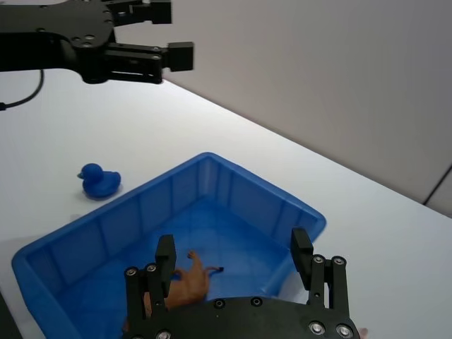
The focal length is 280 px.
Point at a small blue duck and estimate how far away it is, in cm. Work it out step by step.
Location: (99, 181)
Edge pixels: (77, 175), (117, 190)
Apparent size = √((117 - 77)² + (190 - 175)²) = 43 px
Physical size ≈ 5.5 cm
Depth = focal length × physical size / apparent size = 280 × 5.5 / 43 = 35.8 cm
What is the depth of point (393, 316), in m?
0.294
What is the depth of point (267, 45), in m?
0.533
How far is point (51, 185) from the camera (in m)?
0.403
